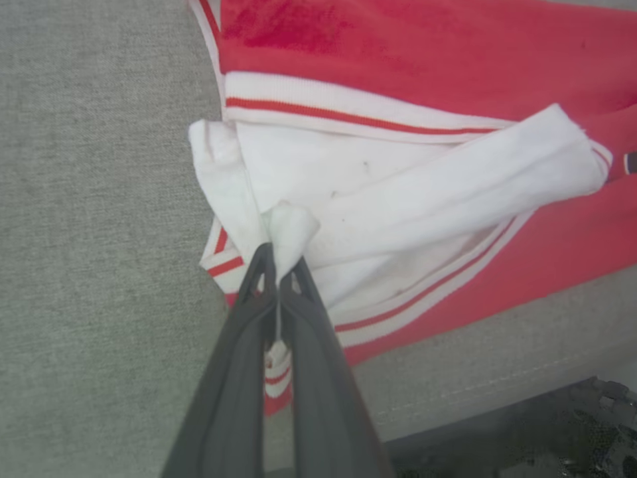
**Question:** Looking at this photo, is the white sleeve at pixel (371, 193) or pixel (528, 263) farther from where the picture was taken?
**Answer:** Pixel (528, 263).

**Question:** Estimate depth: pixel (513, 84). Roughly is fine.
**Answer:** Roughly 0.17 m.

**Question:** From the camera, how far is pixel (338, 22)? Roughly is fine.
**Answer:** Roughly 0.15 m.

